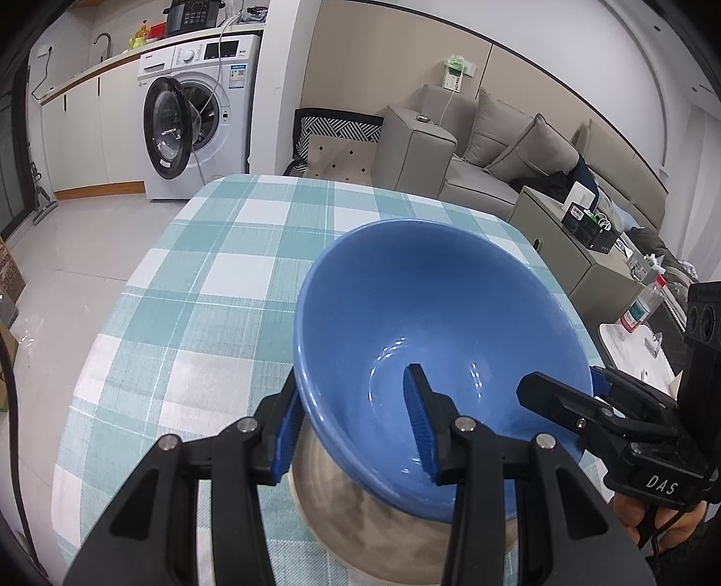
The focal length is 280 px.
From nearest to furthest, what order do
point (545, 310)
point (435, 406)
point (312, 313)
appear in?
point (435, 406)
point (312, 313)
point (545, 310)

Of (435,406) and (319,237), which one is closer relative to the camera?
(435,406)

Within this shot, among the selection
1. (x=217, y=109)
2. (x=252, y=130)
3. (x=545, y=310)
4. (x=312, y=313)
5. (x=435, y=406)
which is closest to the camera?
(x=435, y=406)

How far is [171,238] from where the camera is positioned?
12.51 inches

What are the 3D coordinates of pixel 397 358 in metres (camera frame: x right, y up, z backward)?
(0.027, -0.041, -0.189)

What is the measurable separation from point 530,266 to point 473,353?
1.257 ft

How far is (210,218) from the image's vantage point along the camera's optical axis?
1.198ft

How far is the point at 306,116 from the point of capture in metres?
1.374

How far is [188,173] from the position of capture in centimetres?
106.0

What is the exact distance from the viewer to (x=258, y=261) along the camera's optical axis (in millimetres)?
319

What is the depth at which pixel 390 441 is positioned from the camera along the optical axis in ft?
0.501

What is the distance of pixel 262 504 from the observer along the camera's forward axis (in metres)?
0.148

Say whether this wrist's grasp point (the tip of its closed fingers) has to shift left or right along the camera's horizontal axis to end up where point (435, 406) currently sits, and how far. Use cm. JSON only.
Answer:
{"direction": "right", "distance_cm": 2.7}

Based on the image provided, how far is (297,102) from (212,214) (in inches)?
52.28

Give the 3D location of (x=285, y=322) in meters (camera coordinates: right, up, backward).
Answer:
(-0.072, -0.022, -0.267)

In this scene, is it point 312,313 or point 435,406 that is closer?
point 435,406

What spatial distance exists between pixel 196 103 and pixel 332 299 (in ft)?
4.231

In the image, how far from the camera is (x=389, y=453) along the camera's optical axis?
145 mm

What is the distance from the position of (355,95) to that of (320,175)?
1.880 ft

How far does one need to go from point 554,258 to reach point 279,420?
84.3 centimetres

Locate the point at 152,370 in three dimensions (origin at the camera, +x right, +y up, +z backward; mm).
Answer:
(-187, -64, -194)

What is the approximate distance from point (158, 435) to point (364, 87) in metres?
1.780

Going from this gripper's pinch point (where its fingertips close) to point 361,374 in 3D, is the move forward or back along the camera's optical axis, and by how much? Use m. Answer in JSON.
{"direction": "forward", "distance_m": 0.038}

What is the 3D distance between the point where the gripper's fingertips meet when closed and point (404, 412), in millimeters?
61

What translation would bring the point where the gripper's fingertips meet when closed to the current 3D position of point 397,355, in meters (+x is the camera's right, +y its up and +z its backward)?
(0.028, -0.004, -0.060)

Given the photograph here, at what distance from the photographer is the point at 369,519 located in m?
0.143
